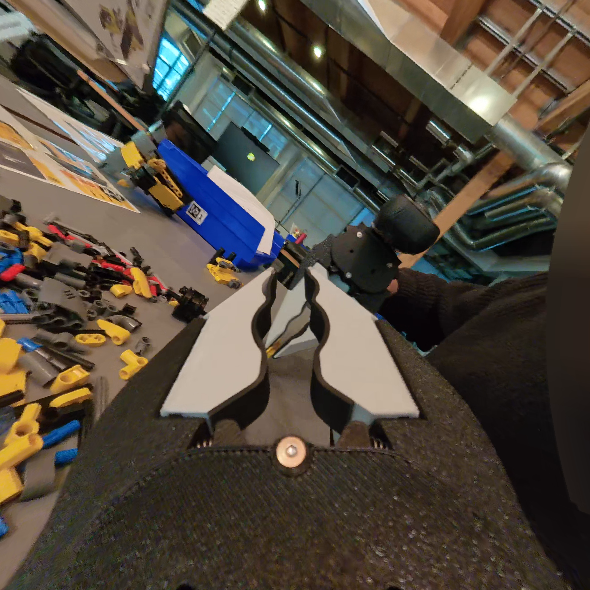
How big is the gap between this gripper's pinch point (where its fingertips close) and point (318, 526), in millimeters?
123

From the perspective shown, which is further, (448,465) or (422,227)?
(422,227)

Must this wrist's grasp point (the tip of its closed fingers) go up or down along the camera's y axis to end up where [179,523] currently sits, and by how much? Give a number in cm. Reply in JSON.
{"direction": "down", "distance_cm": 5.4}

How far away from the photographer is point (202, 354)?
0.079 meters

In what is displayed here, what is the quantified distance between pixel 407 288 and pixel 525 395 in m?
0.206

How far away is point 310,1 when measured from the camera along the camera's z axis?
2359mm

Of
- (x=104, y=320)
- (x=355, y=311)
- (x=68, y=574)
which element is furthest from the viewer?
(x=104, y=320)

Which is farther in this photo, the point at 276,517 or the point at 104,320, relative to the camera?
the point at 104,320

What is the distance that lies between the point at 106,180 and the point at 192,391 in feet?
1.507

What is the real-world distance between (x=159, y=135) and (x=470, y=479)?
0.524 metres

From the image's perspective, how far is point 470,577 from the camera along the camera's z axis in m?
0.038

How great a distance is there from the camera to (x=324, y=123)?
4880 mm

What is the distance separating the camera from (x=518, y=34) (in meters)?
1.979

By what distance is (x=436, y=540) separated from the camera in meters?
0.041

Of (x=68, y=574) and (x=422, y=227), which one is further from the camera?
(x=422, y=227)

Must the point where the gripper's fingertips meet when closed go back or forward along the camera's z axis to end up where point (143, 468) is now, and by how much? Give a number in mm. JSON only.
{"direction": "back", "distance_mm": 100}

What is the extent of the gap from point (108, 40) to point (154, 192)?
173 millimetres

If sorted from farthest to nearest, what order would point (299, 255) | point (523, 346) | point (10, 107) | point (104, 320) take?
1. point (299, 255)
2. point (10, 107)
3. point (523, 346)
4. point (104, 320)

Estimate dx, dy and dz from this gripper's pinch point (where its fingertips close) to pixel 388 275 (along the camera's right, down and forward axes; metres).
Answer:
(0.094, -0.006, 0.098)

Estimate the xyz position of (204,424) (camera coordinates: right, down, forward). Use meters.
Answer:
(-0.023, 0.032, 0.061)

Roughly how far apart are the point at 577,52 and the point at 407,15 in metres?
1.410

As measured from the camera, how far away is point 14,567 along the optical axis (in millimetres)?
76

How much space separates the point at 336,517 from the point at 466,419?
4.1 cm

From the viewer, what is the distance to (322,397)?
7.2cm

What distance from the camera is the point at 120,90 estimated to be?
1.944m

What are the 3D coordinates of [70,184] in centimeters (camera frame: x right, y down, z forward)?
(-26.5, -13.0, 29.2)

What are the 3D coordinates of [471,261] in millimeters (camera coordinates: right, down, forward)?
(2825, -542, 3954)
